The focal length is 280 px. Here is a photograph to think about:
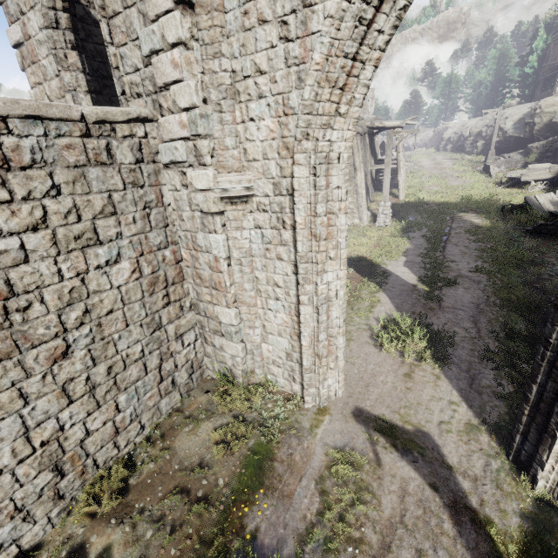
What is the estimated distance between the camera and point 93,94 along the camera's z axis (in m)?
6.60

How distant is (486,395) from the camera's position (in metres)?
5.81

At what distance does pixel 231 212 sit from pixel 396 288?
22.3ft

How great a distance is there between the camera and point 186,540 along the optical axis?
4430 millimetres

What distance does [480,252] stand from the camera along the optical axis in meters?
11.2

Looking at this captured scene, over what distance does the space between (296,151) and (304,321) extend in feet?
9.77

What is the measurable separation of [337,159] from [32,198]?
4490 millimetres

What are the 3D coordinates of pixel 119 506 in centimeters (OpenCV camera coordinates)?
(-286, 409, 502)

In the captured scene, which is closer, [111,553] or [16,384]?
[16,384]

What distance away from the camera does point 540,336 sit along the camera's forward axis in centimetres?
720

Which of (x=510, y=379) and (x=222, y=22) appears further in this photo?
(x=510, y=379)

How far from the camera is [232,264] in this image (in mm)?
5758

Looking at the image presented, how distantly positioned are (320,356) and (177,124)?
503 cm

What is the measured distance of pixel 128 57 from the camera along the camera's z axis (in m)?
5.02

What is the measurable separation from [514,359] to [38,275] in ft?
30.9

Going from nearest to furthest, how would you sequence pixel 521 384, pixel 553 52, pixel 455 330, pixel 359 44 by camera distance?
1. pixel 359 44
2. pixel 521 384
3. pixel 455 330
4. pixel 553 52

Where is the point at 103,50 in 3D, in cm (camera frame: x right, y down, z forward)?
(-508, -662, 807)

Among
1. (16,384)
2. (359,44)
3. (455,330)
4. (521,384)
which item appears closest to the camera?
(359,44)

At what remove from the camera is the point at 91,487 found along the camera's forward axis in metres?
5.21

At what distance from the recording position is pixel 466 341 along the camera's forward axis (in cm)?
721

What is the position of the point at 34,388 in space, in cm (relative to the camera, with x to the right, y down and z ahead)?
(-378, 169, 432)

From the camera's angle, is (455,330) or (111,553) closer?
(111,553)

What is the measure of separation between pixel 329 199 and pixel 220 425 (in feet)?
17.3
